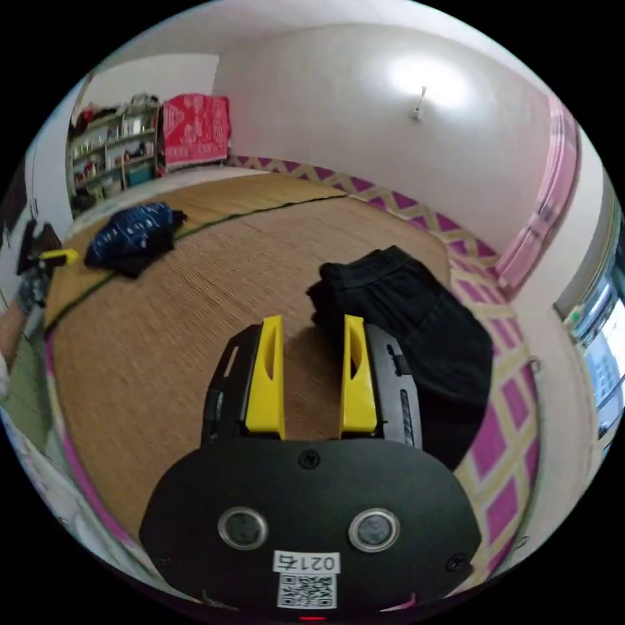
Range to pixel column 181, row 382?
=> Along the camera's viewing axis, pixel column 181, row 382 is 259 mm out.
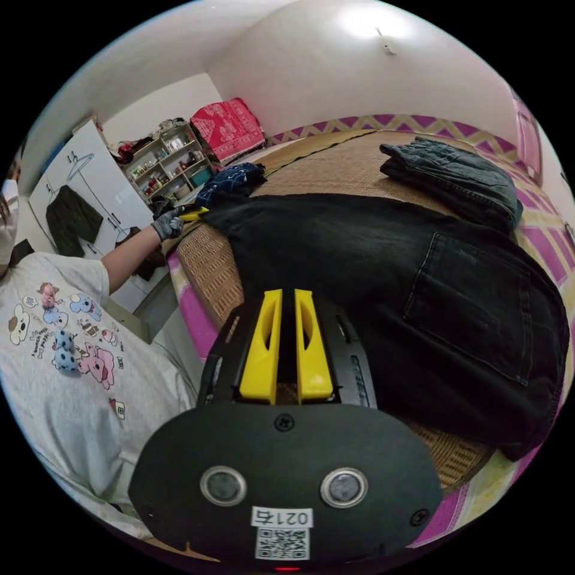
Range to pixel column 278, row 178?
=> Along the camera's viewing axis, pixel column 278, row 178 is 697 mm out.
